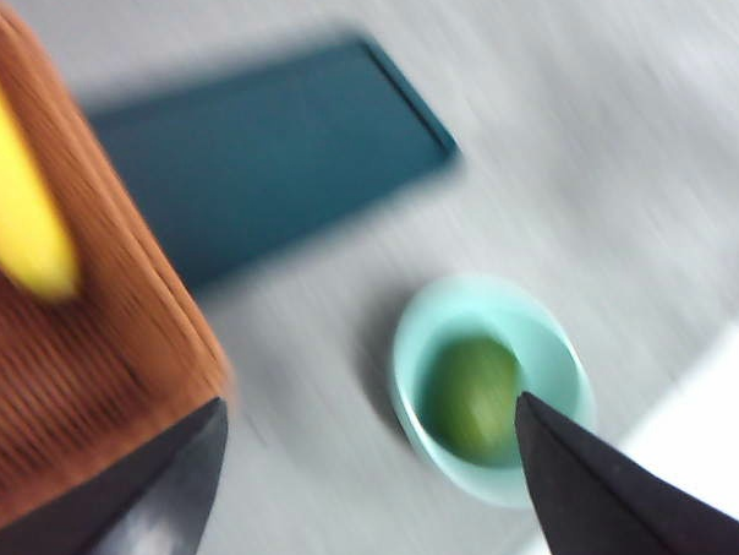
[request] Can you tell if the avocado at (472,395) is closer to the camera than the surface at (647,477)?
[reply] no
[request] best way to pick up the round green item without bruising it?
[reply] Grip gently, lift straight up.
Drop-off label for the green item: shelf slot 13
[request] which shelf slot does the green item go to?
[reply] It goes to shelf slot 13.
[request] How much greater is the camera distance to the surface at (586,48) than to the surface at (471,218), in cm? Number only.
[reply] 14.3
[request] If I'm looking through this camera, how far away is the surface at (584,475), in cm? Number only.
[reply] 8.9
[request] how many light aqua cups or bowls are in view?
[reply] Just one.
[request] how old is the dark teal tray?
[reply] Can't tell from a photo.
